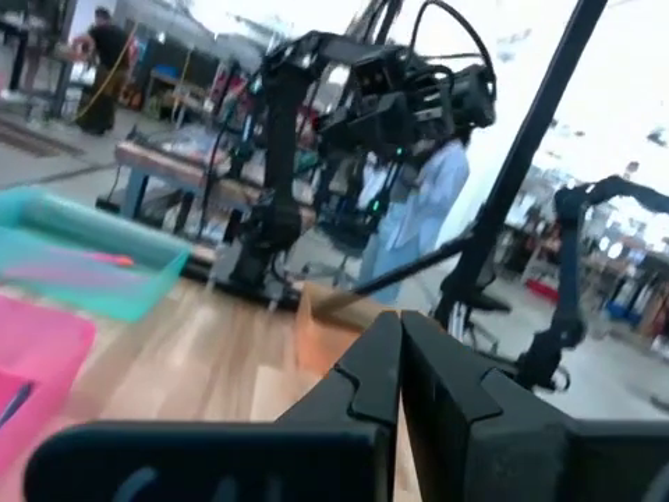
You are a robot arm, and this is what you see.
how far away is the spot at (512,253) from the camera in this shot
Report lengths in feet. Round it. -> 15 ft
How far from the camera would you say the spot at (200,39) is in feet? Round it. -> 14 ft
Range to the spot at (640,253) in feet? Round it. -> 14 ft
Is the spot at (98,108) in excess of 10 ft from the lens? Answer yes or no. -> Yes
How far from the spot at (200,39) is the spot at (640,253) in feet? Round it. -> 16 ft
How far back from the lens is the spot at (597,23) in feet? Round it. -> 2 ft
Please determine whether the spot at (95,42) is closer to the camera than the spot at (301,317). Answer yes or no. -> No
